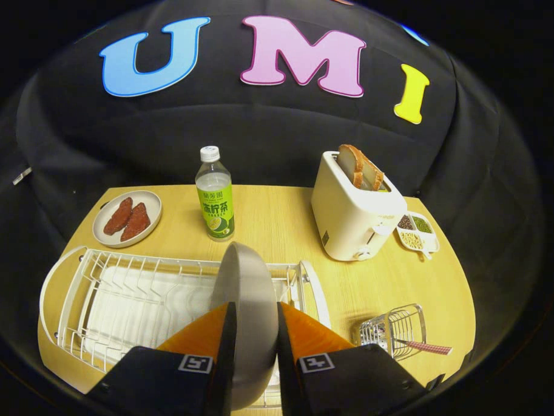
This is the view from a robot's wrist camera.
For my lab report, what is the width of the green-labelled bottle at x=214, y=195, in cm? 5.5 centimetres
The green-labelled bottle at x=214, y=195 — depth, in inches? 12.0 inches
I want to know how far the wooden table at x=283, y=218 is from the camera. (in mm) 444 millimetres
